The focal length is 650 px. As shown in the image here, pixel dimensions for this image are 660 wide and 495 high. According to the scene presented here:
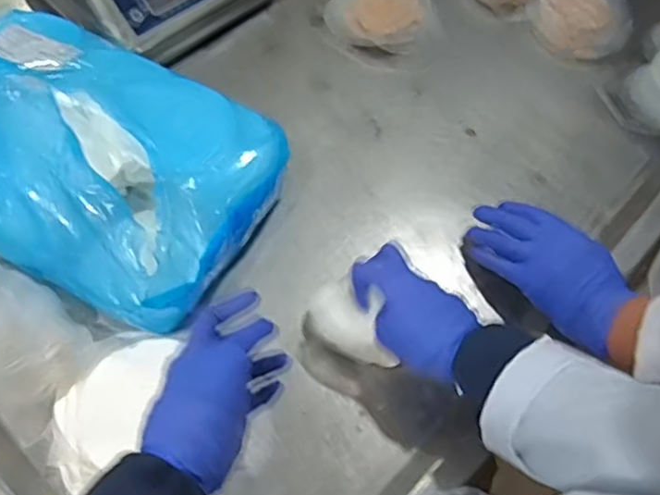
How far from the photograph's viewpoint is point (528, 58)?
33.13 inches

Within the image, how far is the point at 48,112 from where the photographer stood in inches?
23.88

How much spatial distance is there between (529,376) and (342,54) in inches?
19.52

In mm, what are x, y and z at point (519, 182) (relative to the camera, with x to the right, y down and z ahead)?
(218, -75, 748)

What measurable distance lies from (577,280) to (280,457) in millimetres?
315

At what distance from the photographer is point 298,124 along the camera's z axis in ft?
2.533

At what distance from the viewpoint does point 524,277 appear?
0.636 m

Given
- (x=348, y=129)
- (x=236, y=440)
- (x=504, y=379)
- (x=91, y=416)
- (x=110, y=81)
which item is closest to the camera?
(x=236, y=440)

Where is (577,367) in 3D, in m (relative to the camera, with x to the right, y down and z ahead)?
(0.172, 0.084, 0.455)

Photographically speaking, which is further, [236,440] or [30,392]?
[30,392]

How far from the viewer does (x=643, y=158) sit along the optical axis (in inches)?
30.48

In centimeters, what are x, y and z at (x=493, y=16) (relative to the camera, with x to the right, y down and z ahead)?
(22.1, -31.3, 87.3)

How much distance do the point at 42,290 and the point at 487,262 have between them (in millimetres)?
429

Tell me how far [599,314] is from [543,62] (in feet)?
1.281

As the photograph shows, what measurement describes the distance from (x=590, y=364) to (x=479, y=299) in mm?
217

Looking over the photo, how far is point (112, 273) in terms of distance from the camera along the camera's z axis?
58.3 cm

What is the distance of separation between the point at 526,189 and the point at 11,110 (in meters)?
0.544

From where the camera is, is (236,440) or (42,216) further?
(42,216)

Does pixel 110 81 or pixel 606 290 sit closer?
pixel 606 290

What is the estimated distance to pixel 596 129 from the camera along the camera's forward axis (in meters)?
0.794

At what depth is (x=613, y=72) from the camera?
835 millimetres

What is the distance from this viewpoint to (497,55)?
0.842 metres

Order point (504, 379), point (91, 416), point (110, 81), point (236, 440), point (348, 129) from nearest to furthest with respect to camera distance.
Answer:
point (236, 440), point (504, 379), point (91, 416), point (110, 81), point (348, 129)
